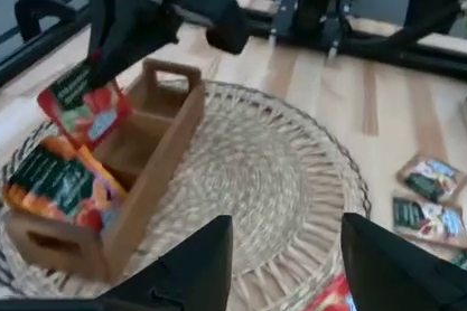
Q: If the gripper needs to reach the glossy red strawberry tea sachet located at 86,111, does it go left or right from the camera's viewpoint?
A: left
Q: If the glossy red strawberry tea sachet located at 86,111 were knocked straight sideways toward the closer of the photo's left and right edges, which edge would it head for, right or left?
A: left
